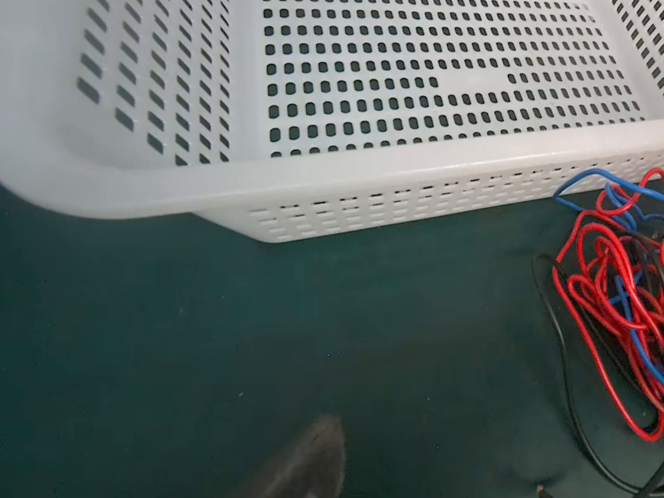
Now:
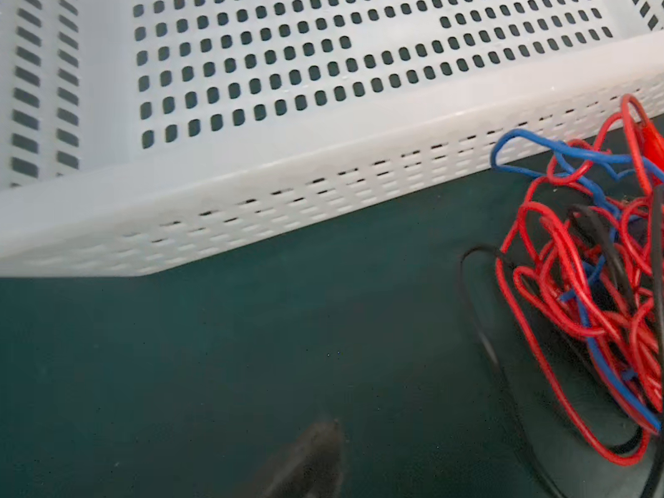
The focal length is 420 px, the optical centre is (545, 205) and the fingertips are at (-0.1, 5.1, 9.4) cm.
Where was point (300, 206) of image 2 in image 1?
[392, 207]
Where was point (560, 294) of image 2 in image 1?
[609, 297]
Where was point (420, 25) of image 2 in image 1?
[492, 78]
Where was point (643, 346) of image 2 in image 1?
out of view
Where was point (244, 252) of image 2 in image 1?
[346, 236]
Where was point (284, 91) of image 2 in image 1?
[385, 113]
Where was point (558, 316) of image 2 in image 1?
[609, 312]
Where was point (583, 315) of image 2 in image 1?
[628, 314]
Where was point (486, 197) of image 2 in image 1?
[538, 221]
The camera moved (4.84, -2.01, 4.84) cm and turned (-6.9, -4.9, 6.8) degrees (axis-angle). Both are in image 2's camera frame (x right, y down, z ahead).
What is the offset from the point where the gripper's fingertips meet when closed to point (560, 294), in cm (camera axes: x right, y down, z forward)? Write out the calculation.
Same point in image 1: (609, 297)
Lens distortion: small
Without the rotation = (609, 297) rotated by (6.9, 4.9, -6.8) degrees = (652, 236)
Parallax in x = 652 − 560 = 92 px
Pixels from centre = 652 − 545 = 107 px
Depth = (focal length × move right − pixels from centre × move ahead) / parallax = (420 × 4.84 − 107 × 4.84) / 92 = (2032.8 − 517.88) / 92 = 1514.92 / 92 = 16.5 cm
Right of the camera ≈ 0.6 cm
Down from the camera ≈ 3.3 cm
Offset = (right, down, depth) − fingertips = (0.6, 3.3, 16.5) − (-0.1, 5.1, 9.4) = (0.7, -1.8, 7.1) cm
Between the fingers? no
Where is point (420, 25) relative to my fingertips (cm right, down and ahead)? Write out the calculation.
Same point in image 1: (492, 78)
Lens distortion: small
Without the rotation = (492, 78) rotated by (6.9, 4.9, -6.8) degrees = (508, 27)
Parallax in x = 508 − 420 = 88 px
Pixels from centre = 508 − 545 = -37 px
Depth = (focal length × move right − pixels from centre × move ahead) / parallax = (420 × 4.84 − (-37) × 4.84) / 88 = (2032.8 − (-179.08)) / 88 = 2211.88 / 88 = 25.1 cm
Right of the camera ≈ -7.5 cm
Down from the camera ≈ -10.0 cm
Offset = (right, down, depth) − fingertips = (-7.5, -10.0, 25.1) − (-0.1, 5.1, 9.4) = (-7.4, -15.1, 15.7) cm
Between the fingers? no
